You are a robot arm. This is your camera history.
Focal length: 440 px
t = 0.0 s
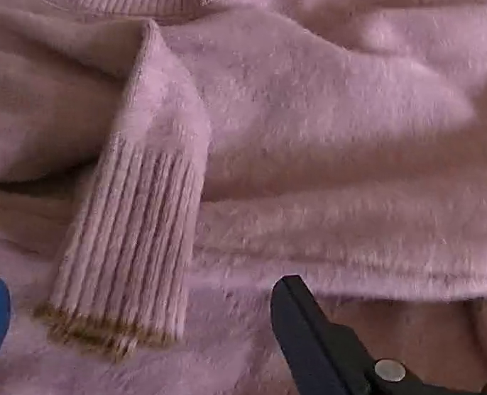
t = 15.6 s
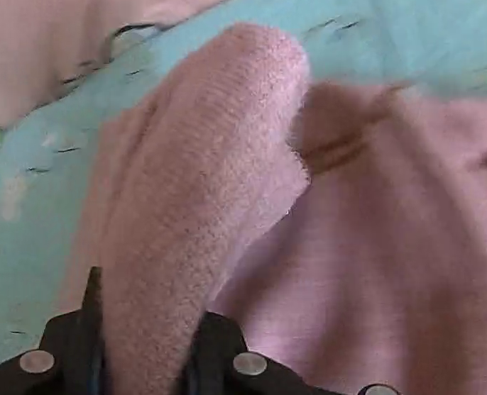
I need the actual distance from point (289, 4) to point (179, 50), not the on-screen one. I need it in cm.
about 8.8 cm

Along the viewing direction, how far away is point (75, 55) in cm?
about 35.4 cm

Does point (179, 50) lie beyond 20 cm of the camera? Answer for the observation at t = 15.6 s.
yes

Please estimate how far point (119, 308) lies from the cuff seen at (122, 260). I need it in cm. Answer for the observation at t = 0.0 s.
about 1.6 cm

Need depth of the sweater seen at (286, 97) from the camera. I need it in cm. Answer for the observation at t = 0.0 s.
about 19.4 cm

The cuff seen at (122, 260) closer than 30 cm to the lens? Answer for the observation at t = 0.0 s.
yes

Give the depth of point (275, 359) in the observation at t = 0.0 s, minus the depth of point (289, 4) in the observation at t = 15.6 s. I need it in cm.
-6.9 cm

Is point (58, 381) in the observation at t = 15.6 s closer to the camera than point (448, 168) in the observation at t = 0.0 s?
yes

